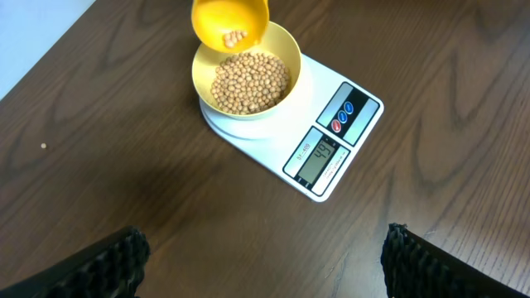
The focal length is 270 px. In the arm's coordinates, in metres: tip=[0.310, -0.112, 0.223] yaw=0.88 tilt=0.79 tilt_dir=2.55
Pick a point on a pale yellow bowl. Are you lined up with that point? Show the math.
Pale yellow bowl: at (278, 45)
Going straight down, the gripper lands at: (285, 242)
Offset right in the image: about -0.002 m
Offset up in the image: about 0.219 m
Image right, in the arm's axes = (cos(yaw), sin(yaw)) = (cos(0.88), sin(0.88)) = (0.637, 0.771)
Image up, in the arm's axes = (-sin(yaw), cos(yaw)) = (-0.771, 0.637)
Move = offset right * image right + offset up * image up = -0.002 * (0.637, 0.771) + 0.219 * (-0.771, 0.637) = (-0.170, 0.138) m
Target = tip + move = (0.310, -0.112) + (-0.170, 0.138) = (0.140, 0.026) m
Length of the move = sqrt((-0.170)^2 + 0.138^2) = 0.219 m
Lined up (within 0.02 m)? 0.219 >= 0.02, so no
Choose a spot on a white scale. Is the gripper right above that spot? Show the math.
White scale: at (304, 141)
Going straight down, the gripper lands at: (285, 242)
Offset right in the image: about 0.025 m
Offset up in the image: about 0.113 m
Image right, in the arm's axes = (cos(yaw), sin(yaw)) = (cos(0.88), sin(0.88)) = (0.637, 0.771)
Image up, in the arm's axes = (-sin(yaw), cos(yaw)) = (-0.771, 0.637)
Move = offset right * image right + offset up * image up = 0.025 * (0.637, 0.771) + 0.113 * (-0.771, 0.637) = (-0.071, 0.091) m
Target = tip + move = (0.310, -0.112) + (-0.071, 0.091) = (0.239, -0.021) m
Length of the move = sqrt((-0.071)^2 + 0.091^2) = 0.115 m
Lined up (within 0.02 m)? 0.115 >= 0.02, so no
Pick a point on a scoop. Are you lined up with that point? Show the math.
Scoop: at (221, 16)
Going straight down, the gripper lands at: (285, 242)
Offset right in the image: about -0.049 m
Offset up in the image: about 0.191 m
Image right, in the arm's axes = (cos(yaw), sin(yaw)) = (cos(0.88), sin(0.88)) = (0.637, 0.771)
Image up, in the arm's axes = (-sin(yaw), cos(yaw)) = (-0.771, 0.637)
Move = offset right * image right + offset up * image up = -0.049 * (0.637, 0.771) + 0.191 * (-0.771, 0.637) = (-0.178, 0.084) m
Target = tip + move = (0.310, -0.112) + (-0.178, 0.084) = (0.132, -0.028) m
Length of the move = sqrt((-0.178)^2 + 0.084^2) = 0.197 m
Lined up (within 0.02 m)? 0.197 >= 0.02, so no
